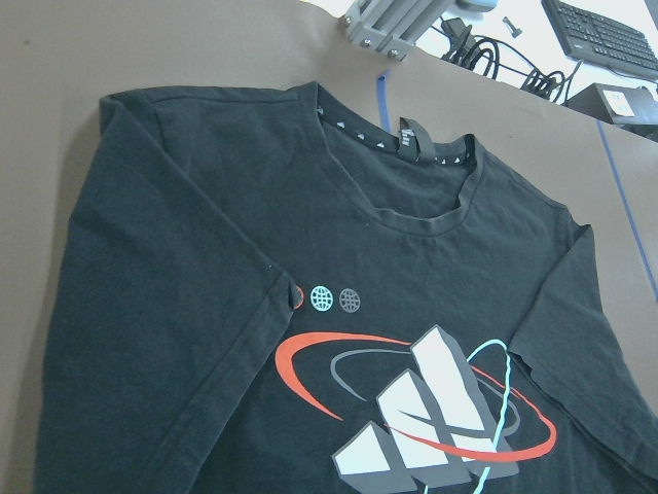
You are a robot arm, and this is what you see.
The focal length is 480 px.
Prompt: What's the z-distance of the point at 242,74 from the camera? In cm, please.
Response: 37.1cm

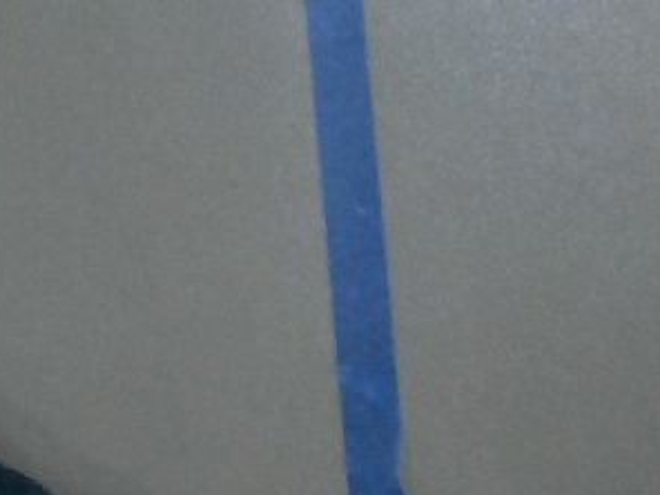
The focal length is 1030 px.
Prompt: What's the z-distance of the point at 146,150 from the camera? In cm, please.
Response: 18.3cm

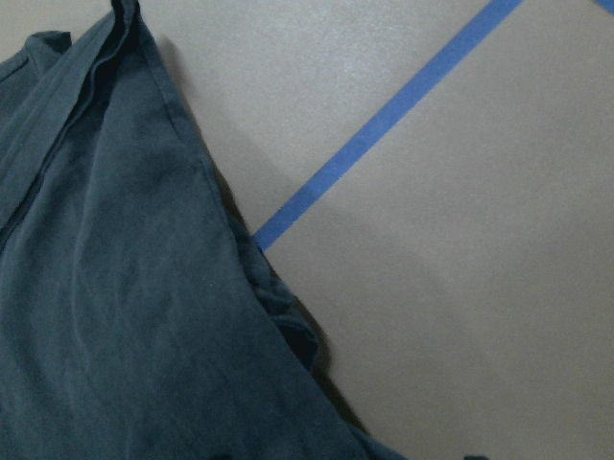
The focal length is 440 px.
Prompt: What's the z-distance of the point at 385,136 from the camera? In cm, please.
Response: 19.7cm

